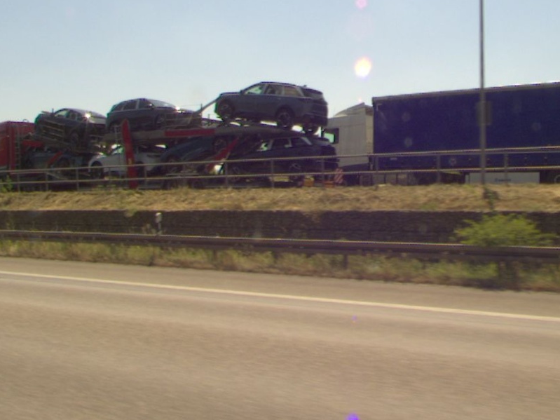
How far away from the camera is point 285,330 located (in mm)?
8690

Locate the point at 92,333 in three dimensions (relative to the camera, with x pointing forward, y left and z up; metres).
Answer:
(8.78, 2.29, -1.46)

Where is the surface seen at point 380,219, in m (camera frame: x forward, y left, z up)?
(18.08, -2.70, -0.25)

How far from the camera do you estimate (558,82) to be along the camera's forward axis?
23.9 metres

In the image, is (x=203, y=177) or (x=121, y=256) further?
(x=203, y=177)

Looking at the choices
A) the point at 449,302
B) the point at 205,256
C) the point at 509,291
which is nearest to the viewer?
the point at 449,302

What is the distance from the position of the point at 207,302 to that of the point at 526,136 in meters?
17.3

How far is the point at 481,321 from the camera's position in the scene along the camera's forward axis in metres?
9.27

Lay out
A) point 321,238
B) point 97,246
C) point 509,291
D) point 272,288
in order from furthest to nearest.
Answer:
point 97,246, point 321,238, point 272,288, point 509,291

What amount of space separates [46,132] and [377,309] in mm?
27486

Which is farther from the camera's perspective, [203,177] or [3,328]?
[203,177]

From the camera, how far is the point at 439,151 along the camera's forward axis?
88.0ft

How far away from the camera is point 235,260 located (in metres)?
17.1

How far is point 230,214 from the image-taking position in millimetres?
21386

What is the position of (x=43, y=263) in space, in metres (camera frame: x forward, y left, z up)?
(19.26, 6.31, -1.39)

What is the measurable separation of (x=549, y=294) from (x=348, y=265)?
4945 millimetres

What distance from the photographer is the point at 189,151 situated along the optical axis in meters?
28.6

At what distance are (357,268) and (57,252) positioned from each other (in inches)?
401

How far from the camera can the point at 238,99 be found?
1063 inches

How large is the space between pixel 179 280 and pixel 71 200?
14.3m

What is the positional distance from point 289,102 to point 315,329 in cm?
1755

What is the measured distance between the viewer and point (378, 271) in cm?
1465

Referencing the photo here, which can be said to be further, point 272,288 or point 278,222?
point 278,222
